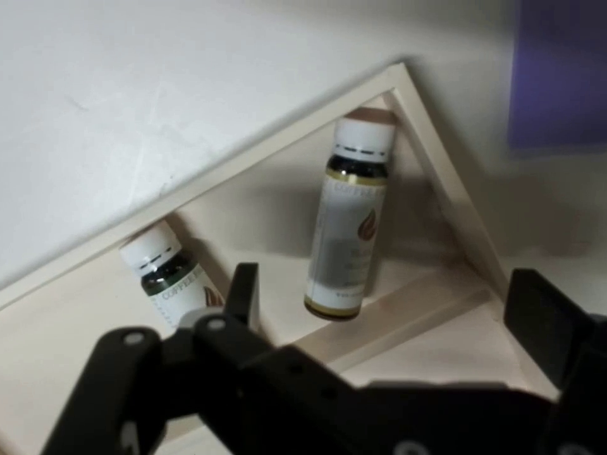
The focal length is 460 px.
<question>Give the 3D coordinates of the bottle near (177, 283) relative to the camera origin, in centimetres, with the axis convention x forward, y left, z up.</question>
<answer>(18.5, 4.9, -2.2)</answer>
